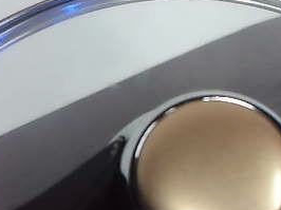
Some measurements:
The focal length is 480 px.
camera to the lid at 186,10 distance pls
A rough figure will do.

90 centimeters from the camera.

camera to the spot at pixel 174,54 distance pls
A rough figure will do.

95 centimeters from the camera.

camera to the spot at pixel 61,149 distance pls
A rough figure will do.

85 centimeters from the camera.

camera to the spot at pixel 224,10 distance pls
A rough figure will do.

94 centimeters from the camera.

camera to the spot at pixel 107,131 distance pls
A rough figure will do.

85 centimeters from the camera.

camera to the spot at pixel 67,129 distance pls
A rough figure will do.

88 centimeters from the camera.

